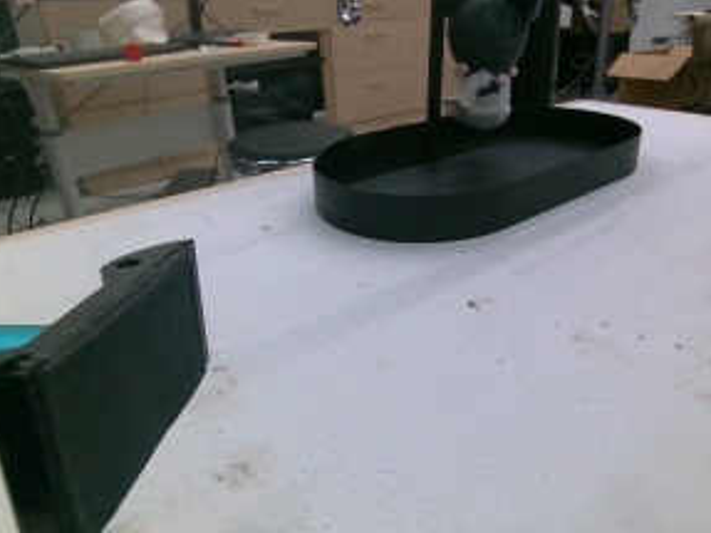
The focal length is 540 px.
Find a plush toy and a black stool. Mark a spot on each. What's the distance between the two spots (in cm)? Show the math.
Plush toy: pixel (491, 1), depth ≈ 41.1 cm
Black stool: pixel (273, 147), depth ≈ 123.9 cm
Difference across the image ≈ 37.3 cm
Depth difference = 123.9 - 41.1 = 82.8 cm
Straight-line distance = √(difference across the image² + depth difference²) = √(37.3² + 82.8²) = 90.8 cm
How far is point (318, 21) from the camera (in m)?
2.684
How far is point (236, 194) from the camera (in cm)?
39.9
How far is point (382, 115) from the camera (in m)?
3.125
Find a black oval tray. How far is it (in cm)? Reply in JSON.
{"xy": [419, 182], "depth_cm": 41.9}
